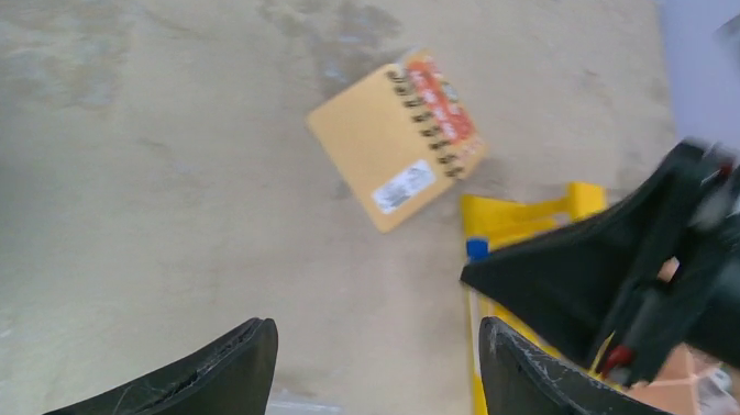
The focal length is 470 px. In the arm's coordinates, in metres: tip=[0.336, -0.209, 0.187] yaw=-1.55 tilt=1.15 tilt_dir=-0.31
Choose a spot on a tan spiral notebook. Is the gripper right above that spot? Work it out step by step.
Tan spiral notebook: at (397, 138)
Spot straight below the gripper: (220, 339)
Gap right in the picture ≈ 0.111 m
Gap up in the picture ≈ 0.152 m
Picture right, in the arm's axes = (cos(yaw), sin(yaw)) = (cos(-1.55), sin(-1.55)) = (0.021, -1.000)
Picture up, in the arm's axes = (-sin(yaw), cos(yaw)) = (1.000, 0.021)
Move = gap right × picture right + gap up × picture up = 0.111 × (0.021, -1.000) + 0.152 × (1.000, 0.021) = (0.154, -0.108) m
New position = tip + move = (0.336, -0.209) + (0.154, -0.108) = (0.490, -0.317) m
Distance to move = √(0.154² + (-0.108)²) = 0.188 m
Lined up (within 0.02 m)? 0.188 ≥ 0.02, so no
